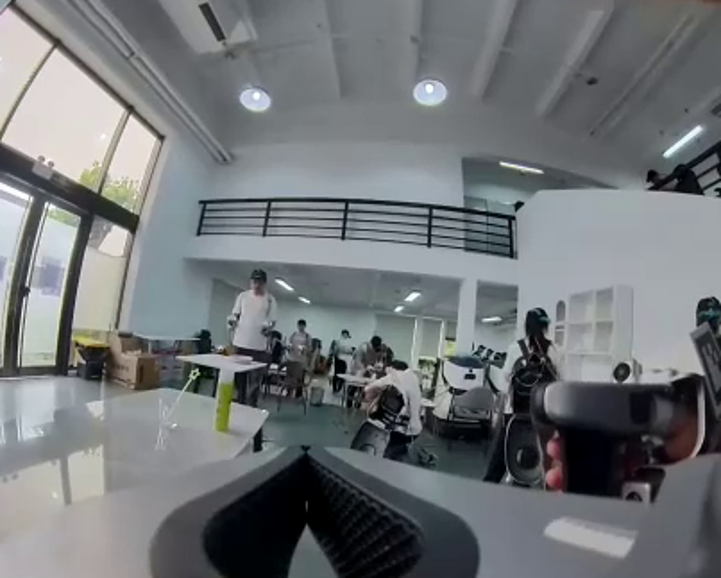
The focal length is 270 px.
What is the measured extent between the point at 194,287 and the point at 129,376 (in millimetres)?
2612

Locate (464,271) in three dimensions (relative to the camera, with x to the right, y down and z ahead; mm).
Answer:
(1719, -306, 4499)

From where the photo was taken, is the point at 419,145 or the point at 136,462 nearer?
the point at 136,462

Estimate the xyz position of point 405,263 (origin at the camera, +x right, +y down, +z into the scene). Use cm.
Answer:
(74.1, -41.5, 453.7)

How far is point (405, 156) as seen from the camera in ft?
16.697

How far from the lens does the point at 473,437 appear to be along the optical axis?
3211mm

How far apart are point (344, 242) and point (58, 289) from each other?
445.9 cm

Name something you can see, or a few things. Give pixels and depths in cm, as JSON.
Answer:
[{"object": "cup", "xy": [167, 414], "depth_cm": 81.7}]

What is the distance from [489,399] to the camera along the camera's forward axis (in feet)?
9.602

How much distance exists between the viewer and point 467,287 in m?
4.448

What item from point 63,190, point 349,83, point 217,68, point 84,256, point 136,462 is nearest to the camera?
point 136,462

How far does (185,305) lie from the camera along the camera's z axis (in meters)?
4.697

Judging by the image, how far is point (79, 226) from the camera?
2.493 meters

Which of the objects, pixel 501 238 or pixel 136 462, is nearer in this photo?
pixel 136 462

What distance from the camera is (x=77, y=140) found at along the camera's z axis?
2.230 metres

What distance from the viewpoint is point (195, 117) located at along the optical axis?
386.9cm

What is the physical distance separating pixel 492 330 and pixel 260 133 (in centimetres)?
847.7

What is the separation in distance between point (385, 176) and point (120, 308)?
17.272ft
